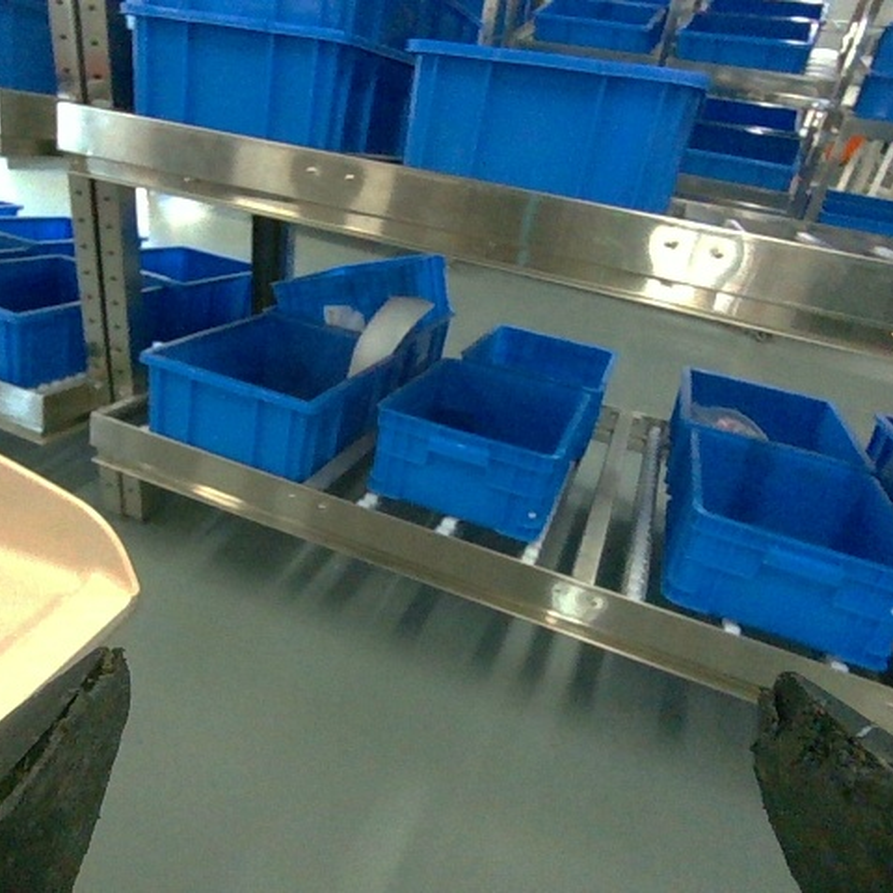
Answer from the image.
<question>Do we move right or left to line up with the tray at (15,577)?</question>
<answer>left</answer>
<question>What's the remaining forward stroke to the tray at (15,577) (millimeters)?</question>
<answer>155</answer>
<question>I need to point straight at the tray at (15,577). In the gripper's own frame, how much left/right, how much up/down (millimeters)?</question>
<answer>left: 150 / down: 118</answer>
